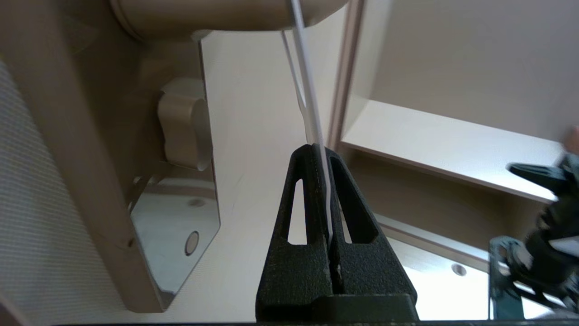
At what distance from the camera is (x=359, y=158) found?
1.61m

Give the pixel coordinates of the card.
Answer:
[312, 113]

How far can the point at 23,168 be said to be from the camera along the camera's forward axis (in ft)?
0.32

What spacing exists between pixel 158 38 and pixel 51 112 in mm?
42

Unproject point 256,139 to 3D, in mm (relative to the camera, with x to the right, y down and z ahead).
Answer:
(-45, -37, 382)

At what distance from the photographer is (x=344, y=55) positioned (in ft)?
3.03

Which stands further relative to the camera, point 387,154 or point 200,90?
point 387,154

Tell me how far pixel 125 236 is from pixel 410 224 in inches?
51.96

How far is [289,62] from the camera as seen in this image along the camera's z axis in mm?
446

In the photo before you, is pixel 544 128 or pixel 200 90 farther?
pixel 544 128

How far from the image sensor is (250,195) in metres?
0.40

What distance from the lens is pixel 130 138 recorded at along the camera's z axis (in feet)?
0.38

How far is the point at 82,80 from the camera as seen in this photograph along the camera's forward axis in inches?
3.56

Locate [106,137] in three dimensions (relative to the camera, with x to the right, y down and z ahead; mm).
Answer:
(-65, -11, 103)

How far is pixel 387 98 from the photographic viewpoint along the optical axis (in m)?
1.41

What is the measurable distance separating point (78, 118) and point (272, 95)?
326 mm

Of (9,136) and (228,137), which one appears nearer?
(9,136)

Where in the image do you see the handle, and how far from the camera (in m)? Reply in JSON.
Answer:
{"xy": [226, 14], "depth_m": 0.089}

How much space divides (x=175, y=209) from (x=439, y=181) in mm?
1581
